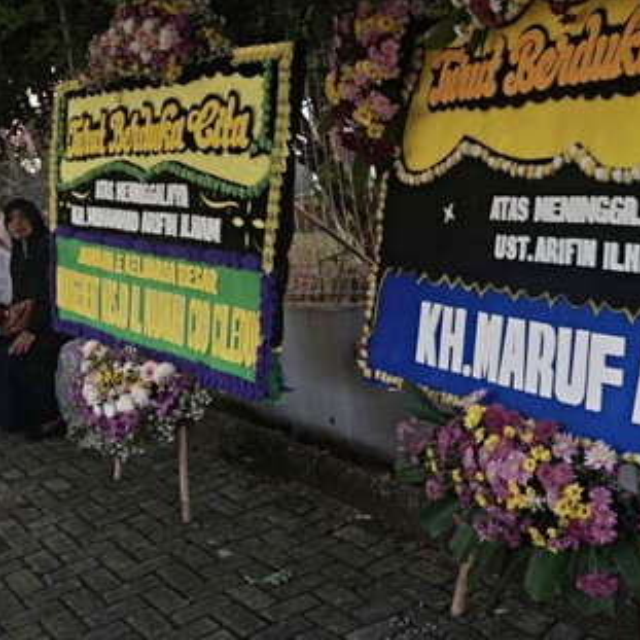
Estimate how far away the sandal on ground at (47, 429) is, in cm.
605.5
